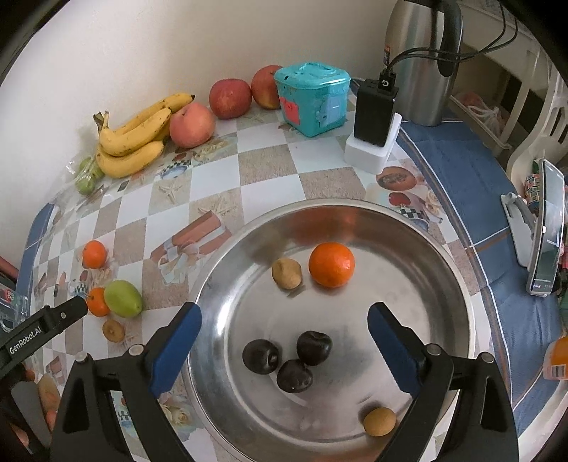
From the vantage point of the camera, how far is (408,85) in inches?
9.18

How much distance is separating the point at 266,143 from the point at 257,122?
6.3 centimetres

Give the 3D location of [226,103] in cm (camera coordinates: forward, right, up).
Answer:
(28.5, -8.9, 22.3)

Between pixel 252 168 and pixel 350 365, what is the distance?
235 mm

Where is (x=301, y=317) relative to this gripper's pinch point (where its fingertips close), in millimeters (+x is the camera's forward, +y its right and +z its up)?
(46, 15, -25)

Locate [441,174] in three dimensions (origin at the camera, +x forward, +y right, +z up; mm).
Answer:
(218, 207, 91)

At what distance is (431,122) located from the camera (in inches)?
10.21

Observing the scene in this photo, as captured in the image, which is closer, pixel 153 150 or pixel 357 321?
pixel 357 321

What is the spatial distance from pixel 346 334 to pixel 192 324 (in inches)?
4.85

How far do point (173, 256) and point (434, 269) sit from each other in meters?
0.258

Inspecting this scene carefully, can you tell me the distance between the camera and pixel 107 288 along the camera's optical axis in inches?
6.97

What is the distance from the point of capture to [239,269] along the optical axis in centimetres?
18.4

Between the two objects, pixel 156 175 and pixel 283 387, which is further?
pixel 156 175

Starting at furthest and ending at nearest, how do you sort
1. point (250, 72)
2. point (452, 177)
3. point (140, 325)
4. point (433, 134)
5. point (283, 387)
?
1. point (250, 72)
2. point (433, 134)
3. point (452, 177)
4. point (140, 325)
5. point (283, 387)

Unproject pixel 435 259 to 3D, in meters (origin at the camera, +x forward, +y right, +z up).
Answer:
(0.151, 0.128, -0.013)

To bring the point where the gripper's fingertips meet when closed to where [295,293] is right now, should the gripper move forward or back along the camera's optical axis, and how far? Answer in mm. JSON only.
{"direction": "forward", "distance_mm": 55}

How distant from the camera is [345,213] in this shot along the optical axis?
181mm

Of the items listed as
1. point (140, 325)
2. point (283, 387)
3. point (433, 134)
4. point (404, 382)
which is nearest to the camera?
point (404, 382)

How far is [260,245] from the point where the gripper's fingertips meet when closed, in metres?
0.071

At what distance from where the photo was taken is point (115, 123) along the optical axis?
0.315 metres

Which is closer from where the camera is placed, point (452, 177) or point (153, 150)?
point (452, 177)

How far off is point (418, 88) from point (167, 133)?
0.424 m

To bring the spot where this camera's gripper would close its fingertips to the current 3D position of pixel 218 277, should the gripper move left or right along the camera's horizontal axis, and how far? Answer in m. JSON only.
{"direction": "left", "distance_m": 0.054}

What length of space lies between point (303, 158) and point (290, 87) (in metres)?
0.092

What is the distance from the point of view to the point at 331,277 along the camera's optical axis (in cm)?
16.2

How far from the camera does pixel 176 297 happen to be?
19.7cm

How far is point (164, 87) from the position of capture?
0.969ft
